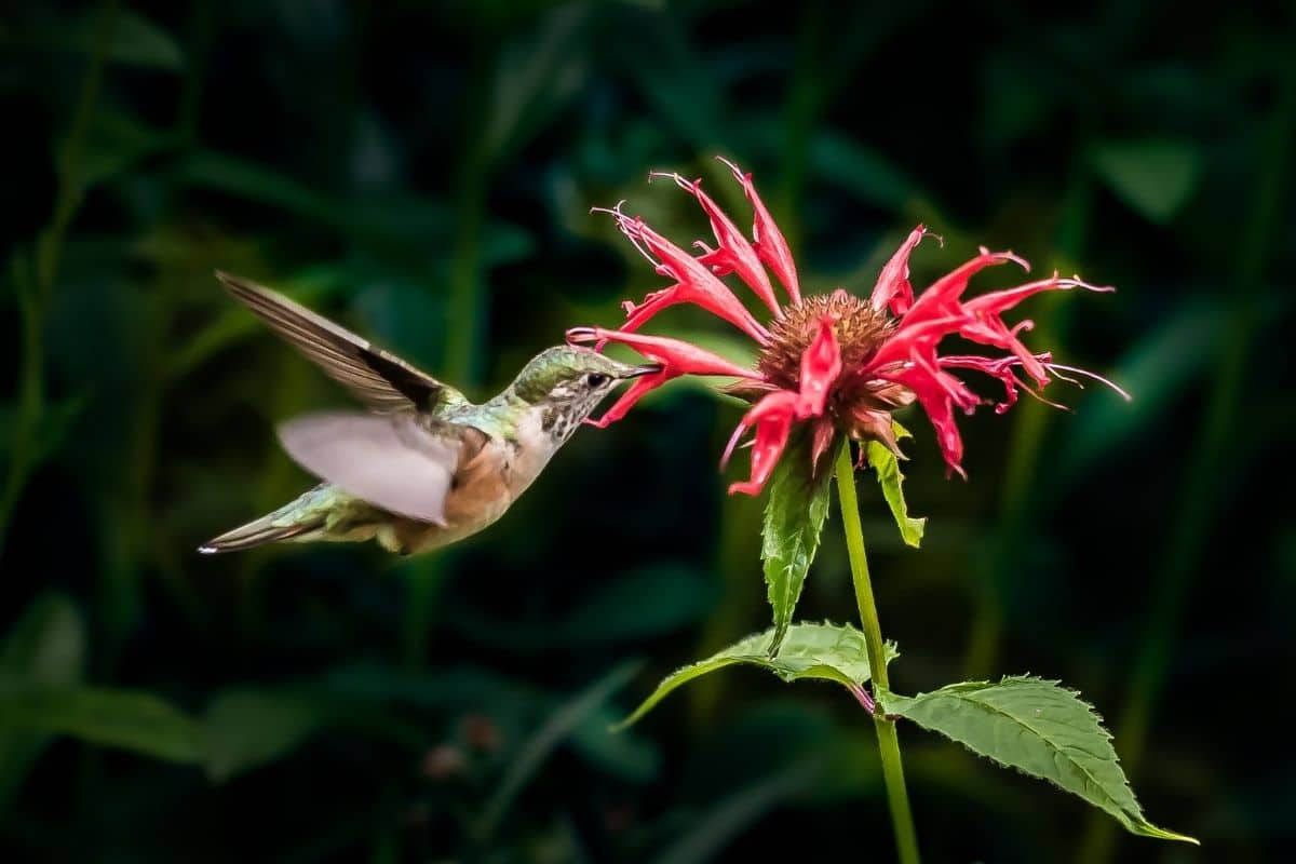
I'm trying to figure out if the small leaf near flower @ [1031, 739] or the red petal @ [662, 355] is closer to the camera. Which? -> The small leaf near flower
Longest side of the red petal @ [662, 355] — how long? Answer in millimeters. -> Roughly 33 mm
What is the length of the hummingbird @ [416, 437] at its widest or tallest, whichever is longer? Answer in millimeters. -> Roughly 85 mm
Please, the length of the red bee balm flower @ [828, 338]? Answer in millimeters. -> Roughly 92 mm
